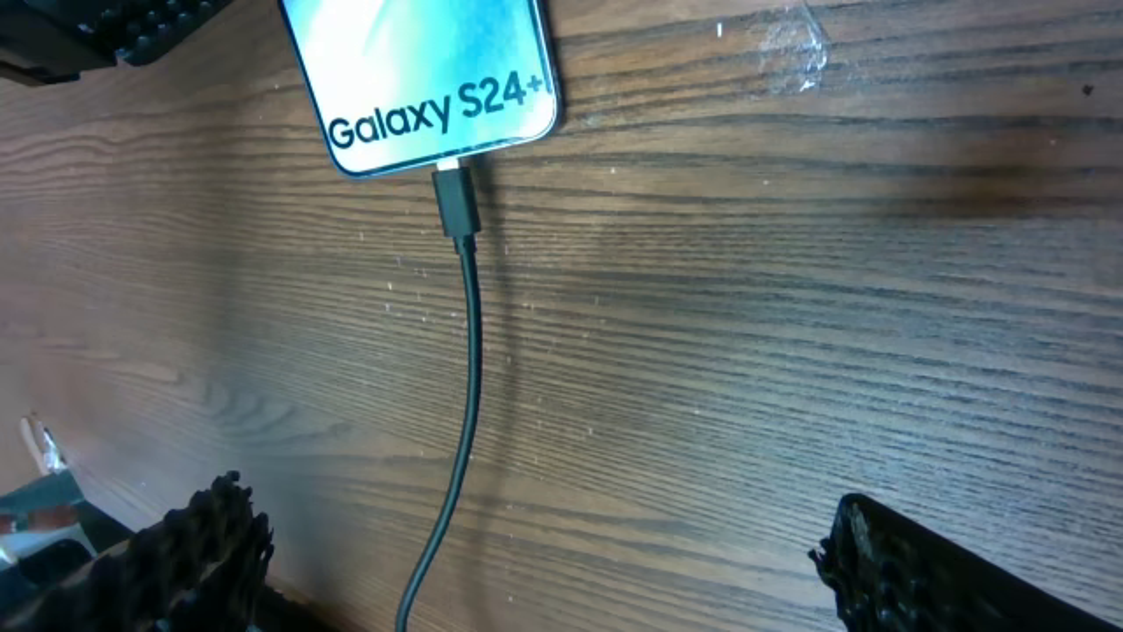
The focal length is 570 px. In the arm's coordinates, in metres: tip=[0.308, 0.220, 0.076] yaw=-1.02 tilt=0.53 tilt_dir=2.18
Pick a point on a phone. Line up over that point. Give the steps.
Phone: at (430, 81)
Spot straight below the gripper: (709, 322)
Error right in the picture ~ -0.086 m
Error up in the picture ~ 0.061 m
Picture right, in the arm's axes = (cos(yaw), sin(yaw)) = (cos(-1.02), sin(-1.02)) = (0.523, -0.852)
Picture up, in the arm's axes = (-sin(yaw), cos(yaw)) = (0.852, 0.523)
Move = error right * picture right + error up * picture up = -0.086 * (0.523, -0.852) + 0.061 * (0.852, 0.523) = (0.007, 0.105) m
New position = tip + move = (0.308, 0.220) + (0.007, 0.105) = (0.315, 0.325) m
Length of the move = sqrt(0.007**2 + 0.105**2) = 0.105 m
Lined up already (within 0.02 m)? 0.105 >= 0.02, so no
